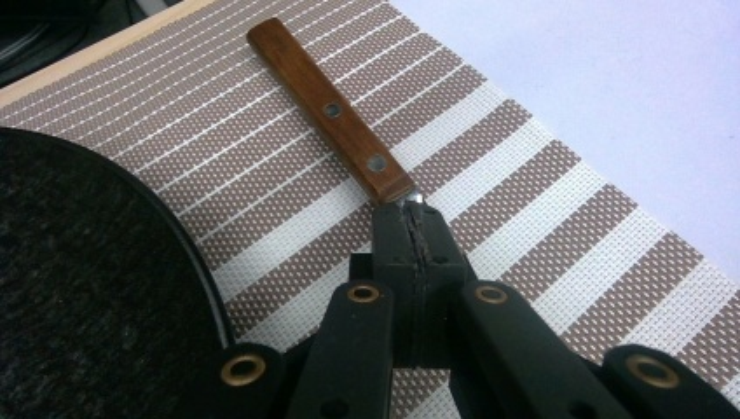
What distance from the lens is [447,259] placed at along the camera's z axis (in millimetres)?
79

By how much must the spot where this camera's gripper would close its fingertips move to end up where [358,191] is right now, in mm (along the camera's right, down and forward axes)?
(-13, -14, 15)

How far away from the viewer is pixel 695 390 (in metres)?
0.05

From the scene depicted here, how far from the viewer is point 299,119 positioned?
0.467ft

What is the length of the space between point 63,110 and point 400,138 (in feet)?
0.49

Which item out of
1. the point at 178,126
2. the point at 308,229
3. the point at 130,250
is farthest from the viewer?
the point at 178,126

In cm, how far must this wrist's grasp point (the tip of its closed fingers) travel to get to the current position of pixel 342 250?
2.0

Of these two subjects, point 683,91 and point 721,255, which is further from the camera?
point 683,91

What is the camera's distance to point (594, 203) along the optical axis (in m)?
0.12

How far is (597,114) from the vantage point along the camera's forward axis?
0.457ft

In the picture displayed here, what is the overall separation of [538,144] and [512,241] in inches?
1.55

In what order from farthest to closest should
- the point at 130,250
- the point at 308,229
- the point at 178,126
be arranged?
1. the point at 178,126
2. the point at 308,229
3. the point at 130,250

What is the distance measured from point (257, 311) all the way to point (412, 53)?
0.376 feet

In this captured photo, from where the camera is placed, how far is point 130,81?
0.552 ft

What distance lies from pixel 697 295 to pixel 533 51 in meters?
0.10

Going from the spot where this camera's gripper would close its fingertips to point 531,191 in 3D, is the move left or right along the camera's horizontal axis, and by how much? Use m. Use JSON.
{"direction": "right", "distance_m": 0.045}

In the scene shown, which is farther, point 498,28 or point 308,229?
point 498,28

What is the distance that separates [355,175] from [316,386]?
8.0 centimetres

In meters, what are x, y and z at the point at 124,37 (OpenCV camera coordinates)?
(-0.125, -0.088, 0.192)

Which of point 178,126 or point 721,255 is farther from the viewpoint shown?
point 178,126

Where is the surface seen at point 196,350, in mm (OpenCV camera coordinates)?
(-41, 33, 89)

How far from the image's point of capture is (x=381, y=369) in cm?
5.4

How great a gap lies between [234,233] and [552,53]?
0.14m

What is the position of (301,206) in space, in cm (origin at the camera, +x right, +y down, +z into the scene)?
(-2.3, -0.1, 12.7)

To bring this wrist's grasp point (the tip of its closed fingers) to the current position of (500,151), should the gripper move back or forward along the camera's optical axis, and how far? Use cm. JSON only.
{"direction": "forward", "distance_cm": 2.1}

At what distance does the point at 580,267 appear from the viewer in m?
0.12

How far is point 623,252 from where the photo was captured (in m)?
0.12
